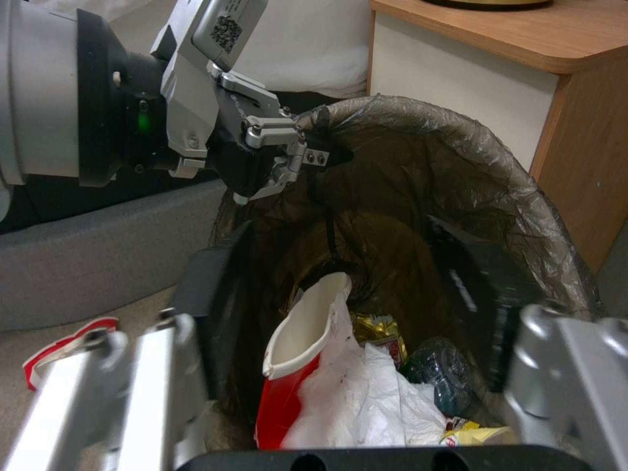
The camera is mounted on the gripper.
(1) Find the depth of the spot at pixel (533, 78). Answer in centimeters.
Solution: 38.1 cm or so.
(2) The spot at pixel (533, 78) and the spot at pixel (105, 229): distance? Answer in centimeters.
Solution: Estimated: 72.0 cm.
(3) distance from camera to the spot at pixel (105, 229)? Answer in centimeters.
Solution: The depth is 61.2 cm.
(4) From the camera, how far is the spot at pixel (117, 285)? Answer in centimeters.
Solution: Somewhere near 65.1 cm.
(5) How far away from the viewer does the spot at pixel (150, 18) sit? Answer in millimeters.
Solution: Its depth is about 525 mm.
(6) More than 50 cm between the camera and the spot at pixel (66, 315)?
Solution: Yes
